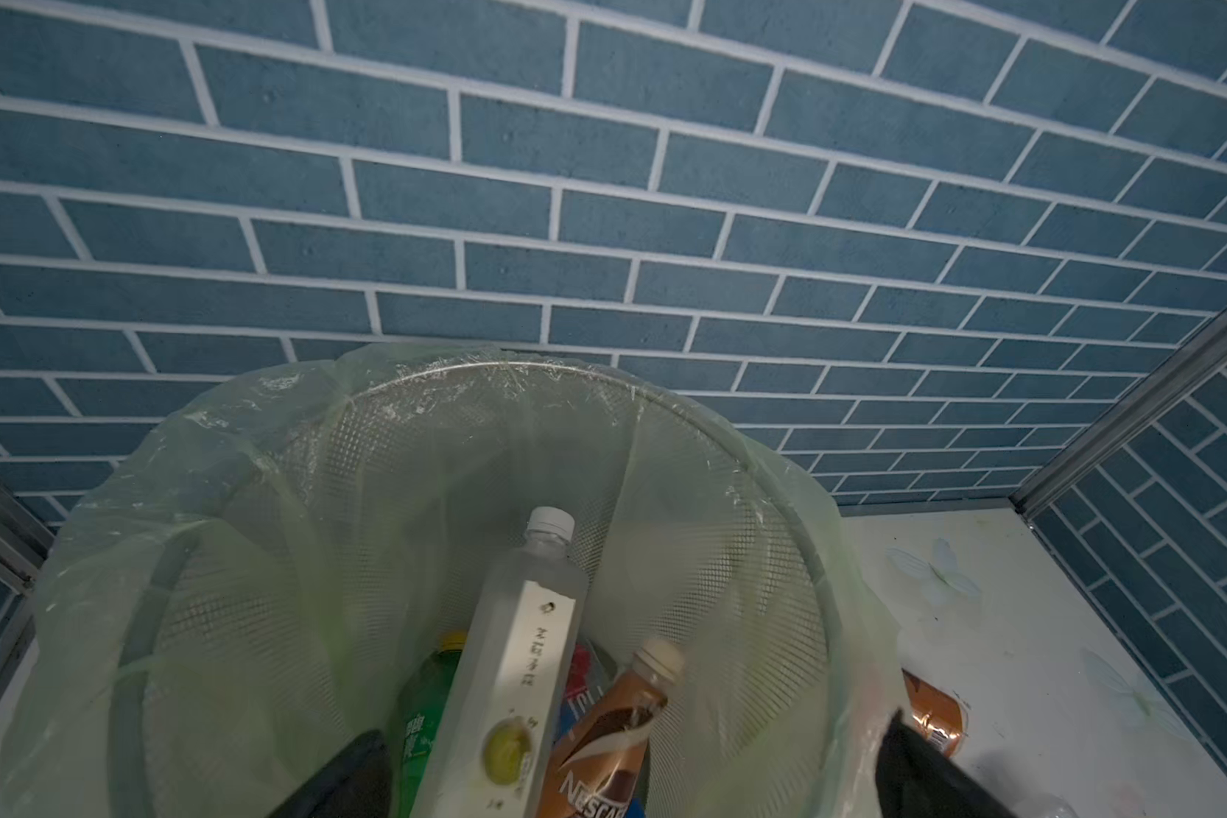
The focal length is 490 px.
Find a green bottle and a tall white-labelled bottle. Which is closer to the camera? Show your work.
Green bottle: pixel (423, 718), depth ~ 36.6 cm
Tall white-labelled bottle: pixel (518, 691), depth ~ 23.3 cm
Compare the depths: 23.3 < 36.6
Closer to the camera: tall white-labelled bottle
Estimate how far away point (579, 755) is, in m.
0.288
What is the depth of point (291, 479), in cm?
22.0
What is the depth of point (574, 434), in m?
0.311
